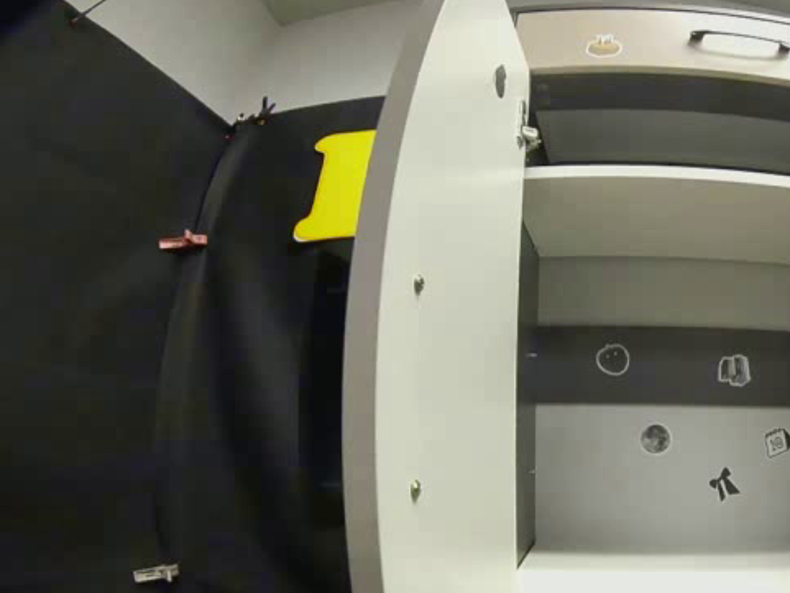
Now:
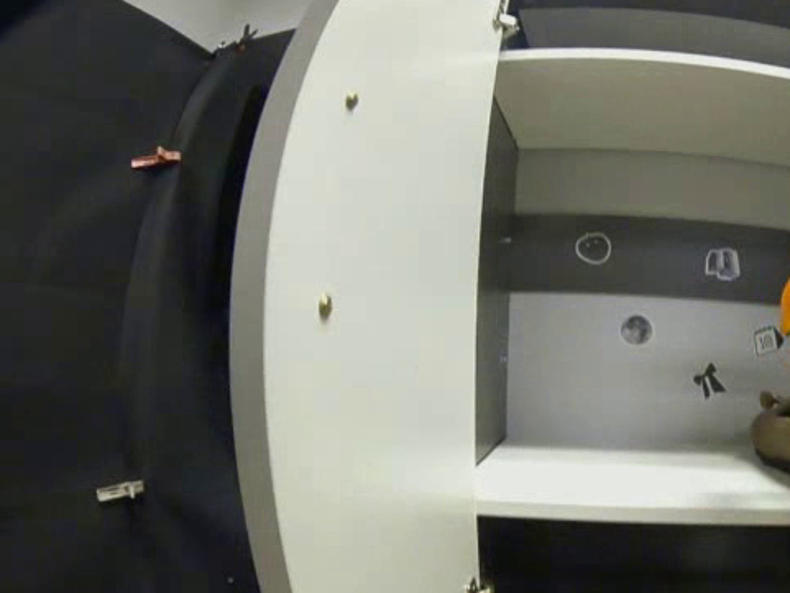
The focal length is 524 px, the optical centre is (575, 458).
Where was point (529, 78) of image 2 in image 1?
[551, 193]
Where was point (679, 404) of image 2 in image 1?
[695, 509]
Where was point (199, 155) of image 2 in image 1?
[223, 238]
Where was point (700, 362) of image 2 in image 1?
[715, 466]
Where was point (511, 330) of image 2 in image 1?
[538, 443]
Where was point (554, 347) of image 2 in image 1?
[578, 458]
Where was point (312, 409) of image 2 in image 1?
[406, 569]
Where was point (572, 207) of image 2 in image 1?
[591, 318]
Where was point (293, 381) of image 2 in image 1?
[392, 552]
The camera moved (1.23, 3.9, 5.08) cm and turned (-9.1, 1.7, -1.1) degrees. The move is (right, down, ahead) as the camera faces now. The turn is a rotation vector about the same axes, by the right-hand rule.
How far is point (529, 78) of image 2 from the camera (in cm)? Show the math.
In image 1: (551, 193)
Lens distortion: too large to triangulate
Estimated depth ≈ 37.9 cm
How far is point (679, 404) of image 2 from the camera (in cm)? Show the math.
In image 1: (695, 509)
Lens distortion: too large to triangulate
Estimated depth ≈ 65.5 cm
